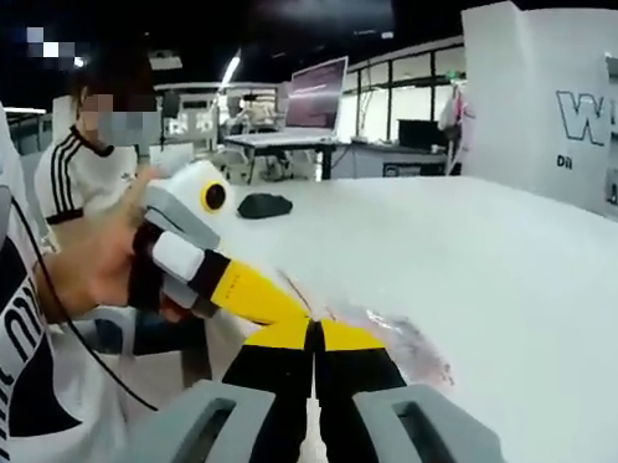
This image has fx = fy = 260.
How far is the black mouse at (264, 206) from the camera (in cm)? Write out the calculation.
Actual size ~ 9.6 cm
Edge pixels: (238, 206), (292, 206)
Apparent size = 292 - 238 = 54 px
Distance from the camera = focal length * actual size / apparent size = 260 * 9.6 / 54 = 46.2 cm
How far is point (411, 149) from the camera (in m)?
2.489
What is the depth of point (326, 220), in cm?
45.4
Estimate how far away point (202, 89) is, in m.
4.729
